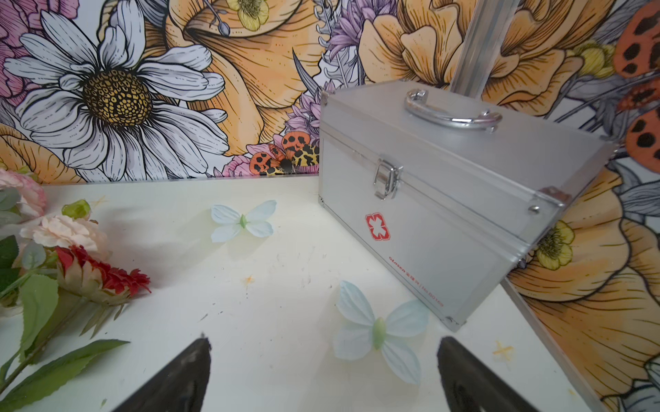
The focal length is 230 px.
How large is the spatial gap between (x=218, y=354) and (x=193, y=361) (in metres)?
0.18

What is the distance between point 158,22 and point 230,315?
38.2 centimetres

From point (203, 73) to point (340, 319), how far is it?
0.40 metres

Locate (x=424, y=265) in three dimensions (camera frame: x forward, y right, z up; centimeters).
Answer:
(24.1, 10.5, -4.9)

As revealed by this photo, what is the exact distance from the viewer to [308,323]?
248 mm

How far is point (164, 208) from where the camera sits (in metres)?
0.37

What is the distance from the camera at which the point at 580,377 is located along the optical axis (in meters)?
0.25

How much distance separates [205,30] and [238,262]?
0.31 m

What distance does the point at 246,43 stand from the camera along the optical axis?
13.67 inches

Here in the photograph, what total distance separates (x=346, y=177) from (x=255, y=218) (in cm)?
15.7

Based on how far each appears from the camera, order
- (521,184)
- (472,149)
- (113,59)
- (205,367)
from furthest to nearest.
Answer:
(113,59)
(472,149)
(521,184)
(205,367)

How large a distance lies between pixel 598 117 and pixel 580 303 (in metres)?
0.19

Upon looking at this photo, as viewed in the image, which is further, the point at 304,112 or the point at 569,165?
the point at 304,112

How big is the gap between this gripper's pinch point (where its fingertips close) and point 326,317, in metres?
0.17

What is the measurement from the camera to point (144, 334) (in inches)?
9.20

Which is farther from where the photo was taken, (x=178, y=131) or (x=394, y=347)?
(x=178, y=131)

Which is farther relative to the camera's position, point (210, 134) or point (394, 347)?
point (210, 134)

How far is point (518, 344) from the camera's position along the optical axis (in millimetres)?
237

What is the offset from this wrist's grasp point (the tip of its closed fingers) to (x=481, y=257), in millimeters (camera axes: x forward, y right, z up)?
(91, 127, 19)

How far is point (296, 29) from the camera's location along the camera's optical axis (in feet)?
1.13

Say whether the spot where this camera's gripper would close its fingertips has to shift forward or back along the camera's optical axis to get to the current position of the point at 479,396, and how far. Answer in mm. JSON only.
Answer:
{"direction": "back", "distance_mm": 26}

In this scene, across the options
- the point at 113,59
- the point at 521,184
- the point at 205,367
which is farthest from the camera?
the point at 113,59

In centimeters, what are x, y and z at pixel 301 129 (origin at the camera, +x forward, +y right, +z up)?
(43.9, -4.2, 15.2)

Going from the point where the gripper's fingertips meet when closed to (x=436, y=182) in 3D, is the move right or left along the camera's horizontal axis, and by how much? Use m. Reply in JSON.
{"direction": "right", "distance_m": 0.095}

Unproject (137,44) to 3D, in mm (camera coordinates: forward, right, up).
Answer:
(334, -270, 232)

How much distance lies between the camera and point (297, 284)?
28.1cm

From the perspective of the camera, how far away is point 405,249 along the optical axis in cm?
25.7
